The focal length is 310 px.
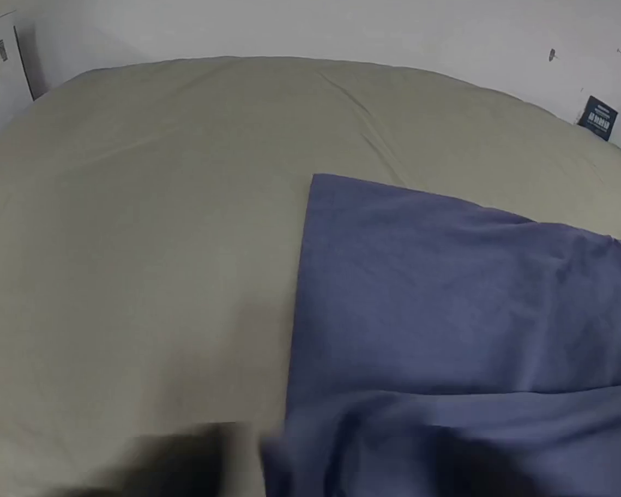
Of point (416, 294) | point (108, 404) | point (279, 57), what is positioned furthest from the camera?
point (279, 57)

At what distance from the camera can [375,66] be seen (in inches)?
25.38

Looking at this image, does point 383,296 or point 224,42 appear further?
point 224,42

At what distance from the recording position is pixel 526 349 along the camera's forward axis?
0.161 metres

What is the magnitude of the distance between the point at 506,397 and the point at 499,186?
0.251m

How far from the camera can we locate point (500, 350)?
0.530 feet

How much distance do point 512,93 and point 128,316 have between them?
1071mm

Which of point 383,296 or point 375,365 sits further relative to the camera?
point 383,296

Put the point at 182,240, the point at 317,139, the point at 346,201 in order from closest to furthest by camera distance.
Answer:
the point at 182,240, the point at 346,201, the point at 317,139

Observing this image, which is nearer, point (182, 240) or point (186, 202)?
point (182, 240)

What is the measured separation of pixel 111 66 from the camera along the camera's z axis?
731 mm

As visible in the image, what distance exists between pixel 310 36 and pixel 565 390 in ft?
2.913

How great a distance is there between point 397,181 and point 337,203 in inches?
3.08

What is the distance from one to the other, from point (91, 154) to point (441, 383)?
43.0cm

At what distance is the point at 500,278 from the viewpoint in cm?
20.3

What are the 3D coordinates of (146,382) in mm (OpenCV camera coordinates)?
(-93, 71, 146)

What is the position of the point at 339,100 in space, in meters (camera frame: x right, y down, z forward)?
(0.039, -0.223, 0.432)

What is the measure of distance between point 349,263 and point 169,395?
137mm

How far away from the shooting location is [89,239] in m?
0.219

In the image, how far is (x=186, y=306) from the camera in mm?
181

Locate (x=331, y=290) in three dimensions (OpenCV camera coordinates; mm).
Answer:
(13, 26, 190)

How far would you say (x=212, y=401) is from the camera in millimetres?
143

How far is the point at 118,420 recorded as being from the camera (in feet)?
0.425
